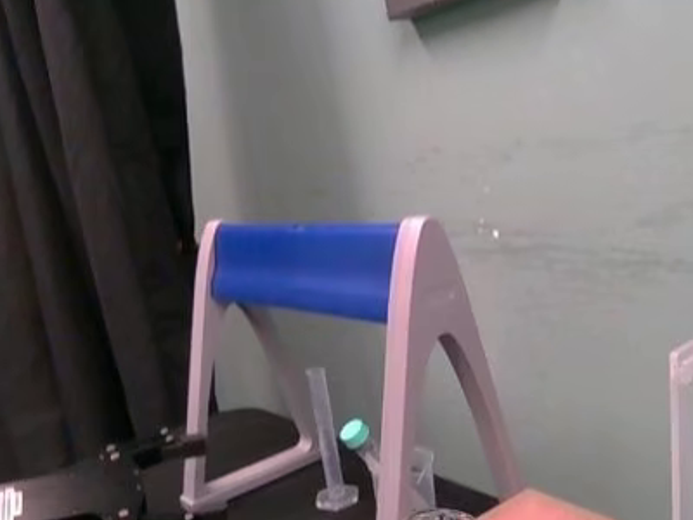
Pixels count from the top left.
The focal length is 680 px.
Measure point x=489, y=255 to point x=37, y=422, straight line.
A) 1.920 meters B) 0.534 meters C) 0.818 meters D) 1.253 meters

C

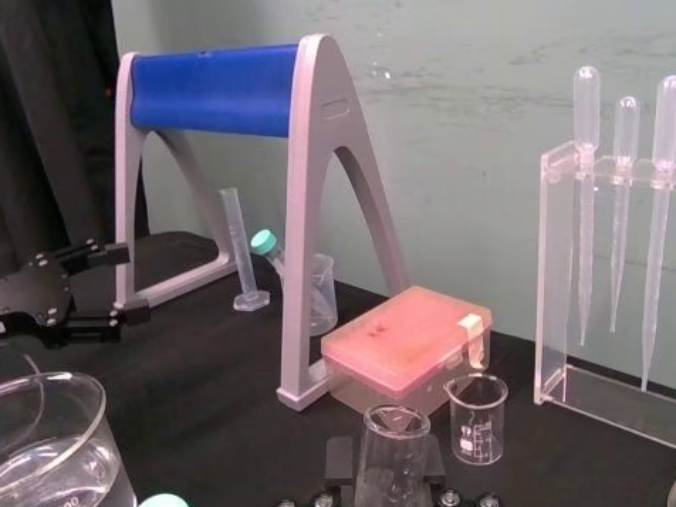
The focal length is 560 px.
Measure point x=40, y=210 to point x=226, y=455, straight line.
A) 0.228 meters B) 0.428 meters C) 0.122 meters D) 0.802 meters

D

